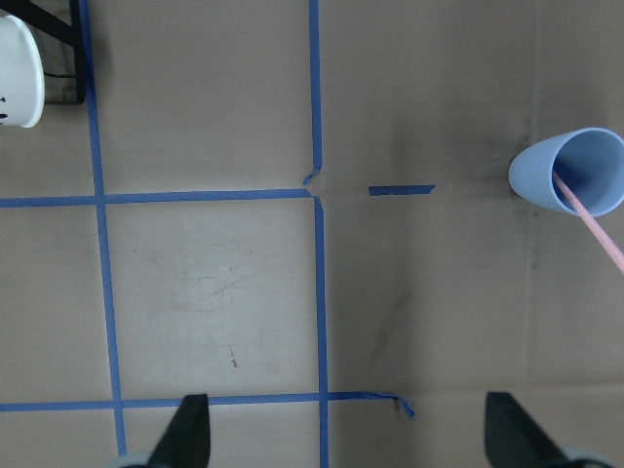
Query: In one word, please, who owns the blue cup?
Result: Unknown
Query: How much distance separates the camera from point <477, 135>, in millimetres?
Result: 493 millimeters
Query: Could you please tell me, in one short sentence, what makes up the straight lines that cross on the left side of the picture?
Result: They are strips of blue tape stuck to the surface.
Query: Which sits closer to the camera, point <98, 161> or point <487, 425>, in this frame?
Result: point <487, 425>
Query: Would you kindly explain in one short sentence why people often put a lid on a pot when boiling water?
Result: A lid keeps heat in, so the water boils faster.
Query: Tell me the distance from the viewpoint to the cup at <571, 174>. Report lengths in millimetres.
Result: 473 millimeters
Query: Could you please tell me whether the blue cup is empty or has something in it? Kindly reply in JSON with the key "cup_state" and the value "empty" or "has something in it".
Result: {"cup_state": "has something in it"}
